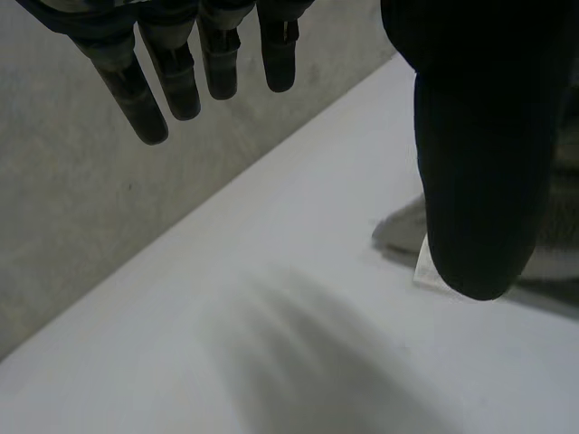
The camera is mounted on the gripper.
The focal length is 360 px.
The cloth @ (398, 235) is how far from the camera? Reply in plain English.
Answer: In this image, the depth of the cloth @ (398, 235) is roughly 0.296 metres.
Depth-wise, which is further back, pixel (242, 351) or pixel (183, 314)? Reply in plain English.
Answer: Of pixel (242, 351) and pixel (183, 314), the one with the larger depth is pixel (183, 314).
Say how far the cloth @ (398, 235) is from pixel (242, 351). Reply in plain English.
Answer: A string stretched from the cloth @ (398, 235) to pixel (242, 351) would measure 0.159 metres.
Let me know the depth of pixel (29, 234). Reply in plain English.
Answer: The camera sees pixel (29, 234) at a depth of 0.547 metres.
